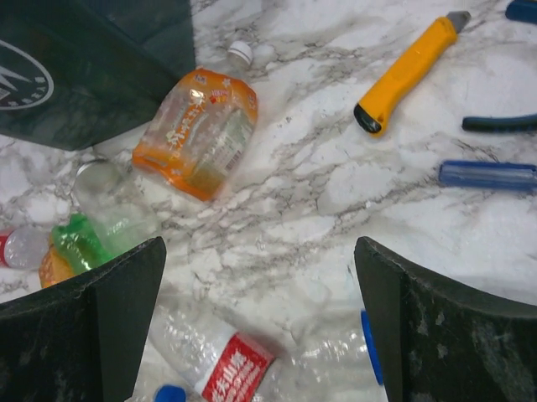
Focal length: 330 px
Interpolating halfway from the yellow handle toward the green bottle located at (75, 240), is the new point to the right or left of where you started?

Left.

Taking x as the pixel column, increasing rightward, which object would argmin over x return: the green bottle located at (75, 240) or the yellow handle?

The green bottle.

